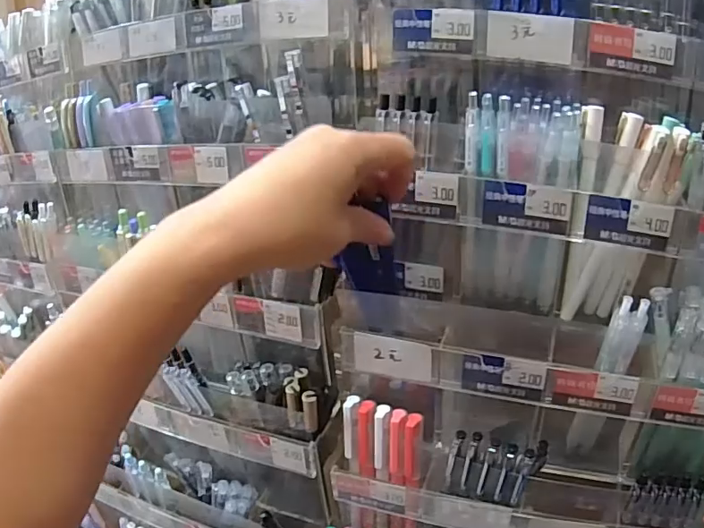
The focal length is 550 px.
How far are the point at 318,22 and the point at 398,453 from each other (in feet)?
1.014

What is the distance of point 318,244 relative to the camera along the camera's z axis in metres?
0.274

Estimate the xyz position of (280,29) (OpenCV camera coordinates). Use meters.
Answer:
(-0.055, -0.171, 0.375)

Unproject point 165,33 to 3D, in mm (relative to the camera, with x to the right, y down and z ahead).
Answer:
(-157, -192, 411)

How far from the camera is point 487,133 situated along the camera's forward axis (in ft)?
1.052

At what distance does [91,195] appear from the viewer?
0.499 m

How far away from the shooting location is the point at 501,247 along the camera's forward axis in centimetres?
35.3

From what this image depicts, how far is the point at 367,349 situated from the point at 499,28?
23.0cm

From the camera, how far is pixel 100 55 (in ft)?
1.469

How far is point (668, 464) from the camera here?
0.350 metres

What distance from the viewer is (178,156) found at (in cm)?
41.1

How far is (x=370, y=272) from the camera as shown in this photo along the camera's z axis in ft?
1.158

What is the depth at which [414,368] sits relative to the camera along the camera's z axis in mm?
361

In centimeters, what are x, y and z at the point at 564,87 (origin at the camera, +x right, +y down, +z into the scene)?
(14.2, -12.4, 34.5)
